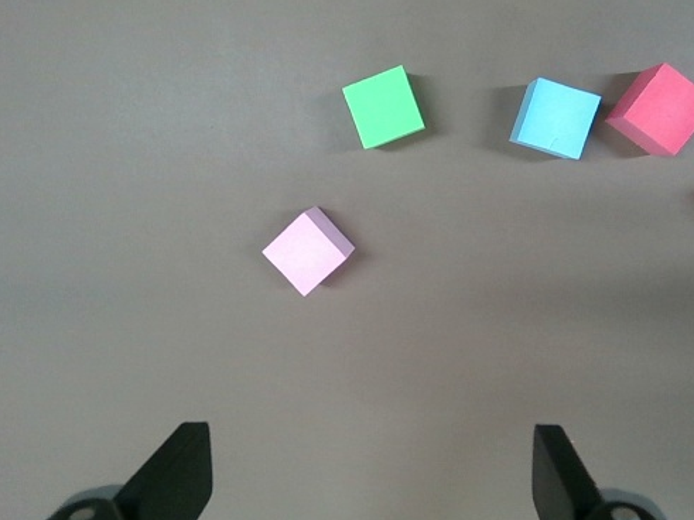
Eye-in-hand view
To get the blue block located at column 557, row 112 out of the picture by the shortest sideways route, do I slide it right or left? Format: JSON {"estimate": "right"}
From the viewpoint of someone facing the lens, which side is the green block located at column 380, row 101 on when compared to the blue block located at column 557, row 112, right or left? Format: JSON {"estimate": "right"}
